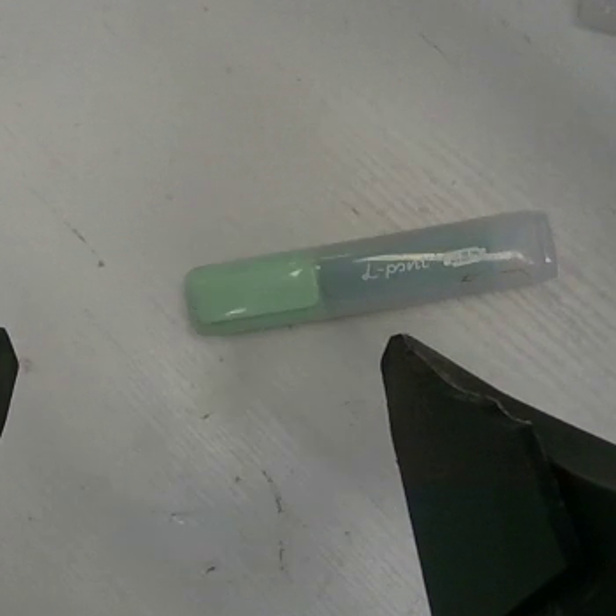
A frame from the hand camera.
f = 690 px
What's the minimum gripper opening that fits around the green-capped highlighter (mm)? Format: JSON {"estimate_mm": 23}
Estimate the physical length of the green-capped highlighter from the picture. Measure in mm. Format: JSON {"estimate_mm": 118}
